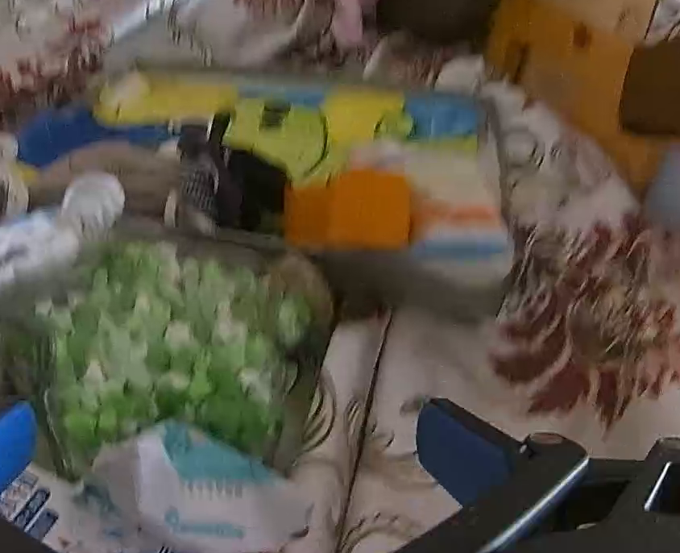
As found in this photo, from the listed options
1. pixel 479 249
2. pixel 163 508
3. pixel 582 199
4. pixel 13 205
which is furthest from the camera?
pixel 582 199

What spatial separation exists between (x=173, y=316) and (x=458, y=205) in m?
0.158

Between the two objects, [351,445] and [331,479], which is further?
[351,445]

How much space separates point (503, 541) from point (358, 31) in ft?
2.286

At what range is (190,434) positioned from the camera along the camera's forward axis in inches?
7.86

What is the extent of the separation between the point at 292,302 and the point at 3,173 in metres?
0.202

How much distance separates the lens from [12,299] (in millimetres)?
242

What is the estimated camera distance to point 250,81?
54.5cm

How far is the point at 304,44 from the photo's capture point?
64.4 cm

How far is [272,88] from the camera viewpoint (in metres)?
0.538

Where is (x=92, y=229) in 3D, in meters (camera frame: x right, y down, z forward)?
(-0.116, -0.022, 0.263)

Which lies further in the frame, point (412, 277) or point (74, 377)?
point (412, 277)

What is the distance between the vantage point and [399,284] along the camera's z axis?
32.5 cm

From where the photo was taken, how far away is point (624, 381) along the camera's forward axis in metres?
0.272

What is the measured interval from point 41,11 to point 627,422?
62.3 centimetres

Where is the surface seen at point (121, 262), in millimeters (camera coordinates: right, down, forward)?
(-111, -7, 289)

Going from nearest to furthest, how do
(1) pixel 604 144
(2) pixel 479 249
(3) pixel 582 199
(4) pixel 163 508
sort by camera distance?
1. (4) pixel 163 508
2. (2) pixel 479 249
3. (3) pixel 582 199
4. (1) pixel 604 144

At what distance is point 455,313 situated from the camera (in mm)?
338

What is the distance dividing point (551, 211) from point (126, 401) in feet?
1.067

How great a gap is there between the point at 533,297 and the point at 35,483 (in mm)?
291

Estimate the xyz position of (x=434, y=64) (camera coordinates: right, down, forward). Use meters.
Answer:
(0.106, -0.221, 0.601)

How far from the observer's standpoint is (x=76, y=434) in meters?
0.213

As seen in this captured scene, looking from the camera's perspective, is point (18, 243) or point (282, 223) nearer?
point (18, 243)
